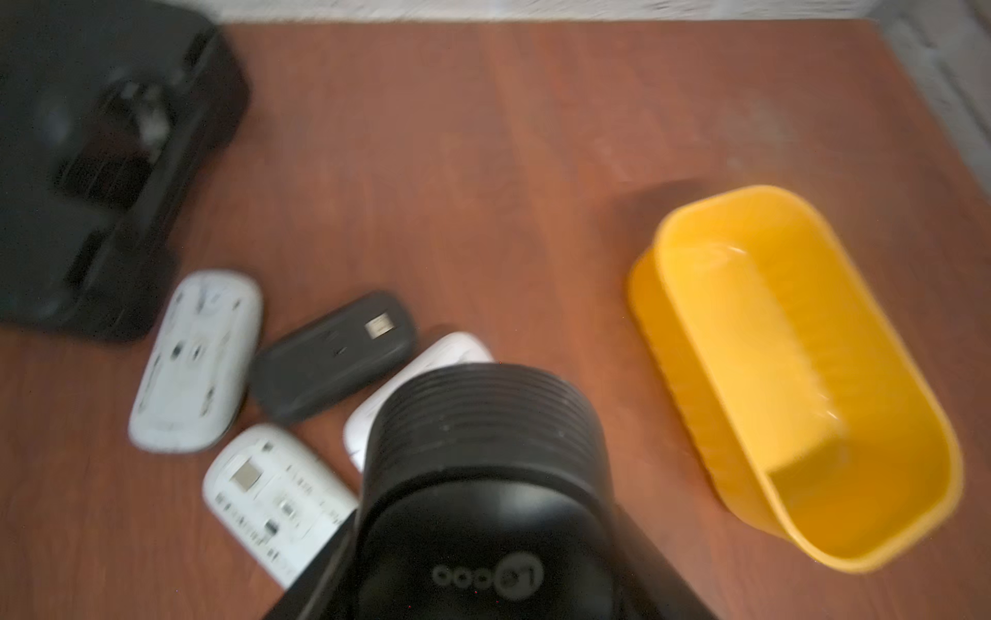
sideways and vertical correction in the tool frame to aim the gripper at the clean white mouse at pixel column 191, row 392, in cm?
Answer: Left 18.6 cm, then down 4.9 cm
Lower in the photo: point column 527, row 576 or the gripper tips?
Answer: Point column 527, row 576
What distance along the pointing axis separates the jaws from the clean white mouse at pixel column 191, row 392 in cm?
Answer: About 11.1 cm
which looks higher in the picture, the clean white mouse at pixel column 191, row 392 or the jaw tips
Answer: The clean white mouse at pixel column 191, row 392
